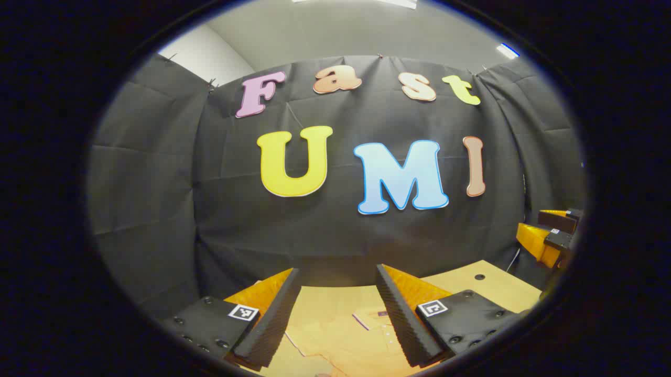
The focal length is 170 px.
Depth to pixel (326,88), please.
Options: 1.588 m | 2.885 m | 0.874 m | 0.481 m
0.874 m
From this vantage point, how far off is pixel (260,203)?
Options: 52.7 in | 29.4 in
29.4 in
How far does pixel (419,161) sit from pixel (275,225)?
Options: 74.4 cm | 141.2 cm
74.4 cm
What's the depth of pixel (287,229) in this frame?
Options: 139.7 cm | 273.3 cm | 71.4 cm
71.4 cm
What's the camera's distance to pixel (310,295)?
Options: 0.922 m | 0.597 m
0.597 m
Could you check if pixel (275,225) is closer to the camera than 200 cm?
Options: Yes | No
Yes
